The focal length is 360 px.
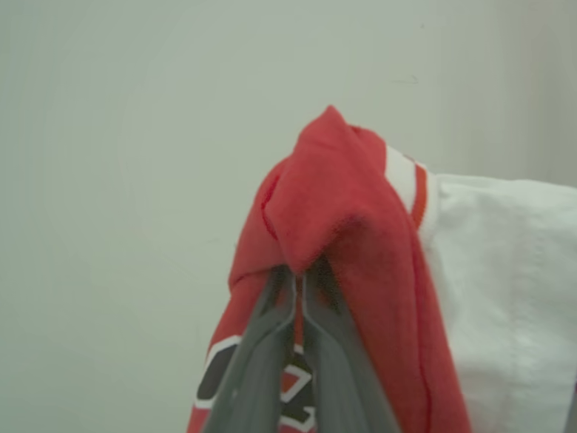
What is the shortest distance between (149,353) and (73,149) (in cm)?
29.9

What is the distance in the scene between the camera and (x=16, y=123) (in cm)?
42.8

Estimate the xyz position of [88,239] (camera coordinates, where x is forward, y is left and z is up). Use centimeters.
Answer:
(47.2, 26.3, -3.0)

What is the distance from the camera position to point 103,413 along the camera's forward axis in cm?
47.9

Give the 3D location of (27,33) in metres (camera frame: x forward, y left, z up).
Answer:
(0.430, 0.306, 0.215)

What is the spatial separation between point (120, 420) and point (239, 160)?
428 millimetres

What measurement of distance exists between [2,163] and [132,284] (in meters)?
0.21

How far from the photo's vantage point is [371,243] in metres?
0.09

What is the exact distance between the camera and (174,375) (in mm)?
531

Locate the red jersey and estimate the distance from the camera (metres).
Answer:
(354, 220), 0.093 metres

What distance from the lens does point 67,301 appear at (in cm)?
46.0

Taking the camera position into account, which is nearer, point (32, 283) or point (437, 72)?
point (32, 283)

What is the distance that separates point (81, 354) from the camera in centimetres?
46.7

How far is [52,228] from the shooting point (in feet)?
1.48

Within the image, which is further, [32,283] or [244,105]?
[244,105]

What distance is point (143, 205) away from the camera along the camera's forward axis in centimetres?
50.6

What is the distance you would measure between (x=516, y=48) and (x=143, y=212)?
3.056ft

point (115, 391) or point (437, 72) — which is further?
point (437, 72)
